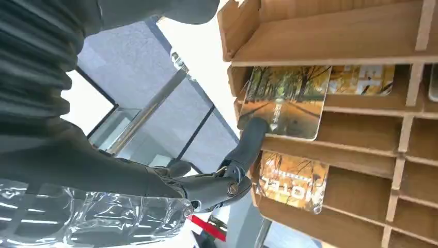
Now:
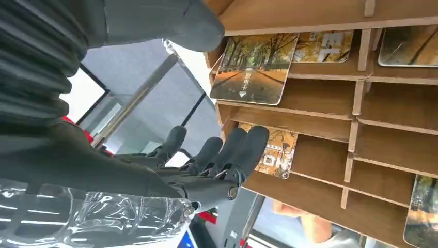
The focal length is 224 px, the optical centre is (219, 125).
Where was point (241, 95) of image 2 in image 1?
[273, 128]
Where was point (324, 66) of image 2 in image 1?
[364, 99]
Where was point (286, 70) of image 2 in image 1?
[322, 102]
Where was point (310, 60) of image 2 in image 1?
[347, 92]
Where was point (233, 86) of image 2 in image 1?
[262, 117]
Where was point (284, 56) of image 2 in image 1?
[317, 87]
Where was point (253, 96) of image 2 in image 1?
[286, 130]
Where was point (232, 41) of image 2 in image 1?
[257, 69]
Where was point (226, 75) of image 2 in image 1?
[254, 106]
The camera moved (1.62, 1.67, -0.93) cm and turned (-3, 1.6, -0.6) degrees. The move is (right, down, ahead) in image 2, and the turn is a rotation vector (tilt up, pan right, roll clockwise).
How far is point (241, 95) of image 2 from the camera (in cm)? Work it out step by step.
Same point in image 1: (273, 128)
Lens distortion: small
Corrected for the turn = (273, 128) rotated by (3, -1.6, 0.6) degrees = (266, 117)
Shift in x = 266 - 241 = 25 px
Pixels from centre = 266 - 219 = 47 px
Depth = (focal length * move right - pixels from centre * move ahead) / shift = (224 * 1.62 - 47 * (-0.93)) / 25 = (362.88 - (-43.71)) / 25 = 406.59 / 25 = 16.3 cm
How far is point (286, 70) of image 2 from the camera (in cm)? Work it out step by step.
Same point in image 1: (322, 102)
Lens distortion: small
Corrected for the turn = (322, 102) rotated by (3, -1.6, 0.6) degrees = (315, 91)
Shift in x = 315 - 286 = 29 px
Pixels from centre = 315 - 219 = 96 px
Depth = (focal length * move right - pixels from centre * move ahead) / shift = (224 * 1.62 - 96 * (-0.93)) / 29 = (362.88 - (-89.28)) / 29 = 452.16 / 29 = 15.6 cm
